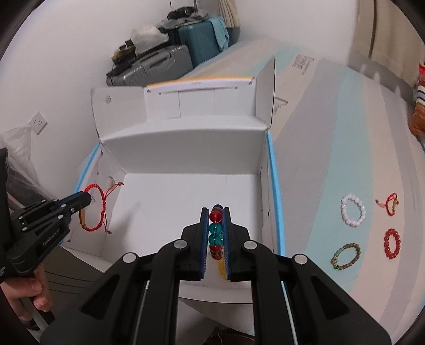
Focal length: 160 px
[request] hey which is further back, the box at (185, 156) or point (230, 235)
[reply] the box at (185, 156)
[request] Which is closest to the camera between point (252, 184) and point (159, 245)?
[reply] point (159, 245)
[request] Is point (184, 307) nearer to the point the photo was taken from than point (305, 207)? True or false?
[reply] true
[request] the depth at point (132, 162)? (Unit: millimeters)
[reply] 331 millimetres
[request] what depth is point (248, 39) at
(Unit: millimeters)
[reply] 881 millimetres
